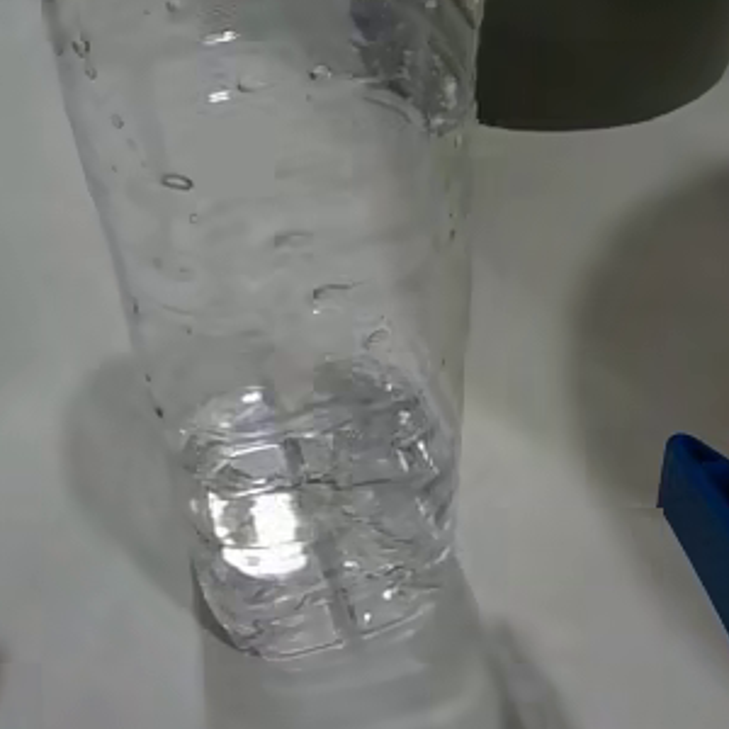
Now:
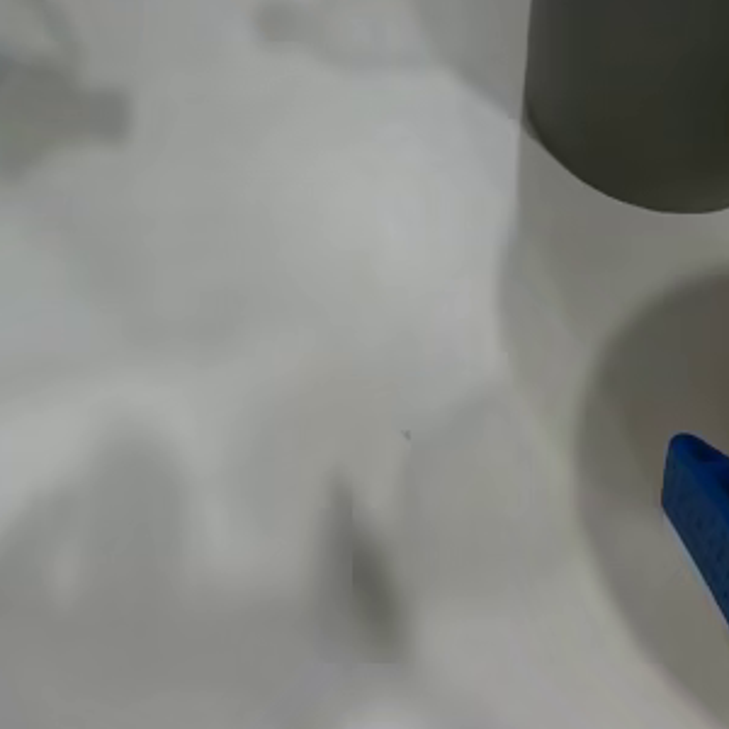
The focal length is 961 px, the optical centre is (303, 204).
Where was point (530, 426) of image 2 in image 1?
[495, 431]
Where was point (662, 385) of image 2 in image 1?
[681, 325]
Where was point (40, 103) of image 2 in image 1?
out of view
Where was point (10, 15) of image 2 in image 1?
out of view
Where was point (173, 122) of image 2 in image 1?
out of view
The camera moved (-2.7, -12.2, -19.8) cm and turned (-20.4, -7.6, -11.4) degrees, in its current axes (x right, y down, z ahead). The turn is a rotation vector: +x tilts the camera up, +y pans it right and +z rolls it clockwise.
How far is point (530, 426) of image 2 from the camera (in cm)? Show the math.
Same point in image 1: (495, 431)
Lens distortion: small
Corrected for the turn = (495, 431) rotated by (20.4, 7.6, 11.4) degrees = (610, 134)
Shift in y = 134 − 426 = -292 px
Pixels from centre = 134 − 204 = -70 px
Depth = (focal length × move down − pixels from centre × move ahead) ÷ shift = (961 × (-12.2) − (-70) × (-19.8)) ÷ (-292) = (-11724.2 − 1386) ÷ (-292) = -13110.2 ÷ (-292) = 44.9 cm
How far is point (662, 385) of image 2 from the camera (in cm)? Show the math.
Same point in image 1: (681, 325)
Lens distortion: small
Corrected for the turn = (681, 325) rotated by (20.4, 7.6, 11.4) degrees = (841, 69)
Shift in y = 69 − 385 = -316 px
Pixels from centre = 69 − 204 = -135 px
Depth = (focal length × move down − pixels from centre × move ahead) ÷ shift = (961 × (-12.2) − (-135) × (-19.8)) ÷ (-316) = (-11724.2 − 2673) ÷ (-316) = -14397.2 ÷ (-316) = 45.6 cm
